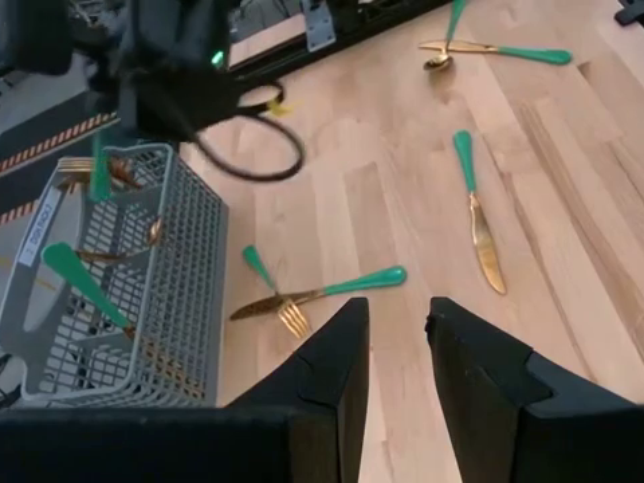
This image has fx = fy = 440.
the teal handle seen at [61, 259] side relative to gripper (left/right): Left
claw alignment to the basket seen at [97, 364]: Left by 27.3 cm; down by 20.0 cm
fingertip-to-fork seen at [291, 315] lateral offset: Left by 9.3 cm
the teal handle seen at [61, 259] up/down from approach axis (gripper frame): Down by 7.5 cm
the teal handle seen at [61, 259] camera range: 35.2 cm
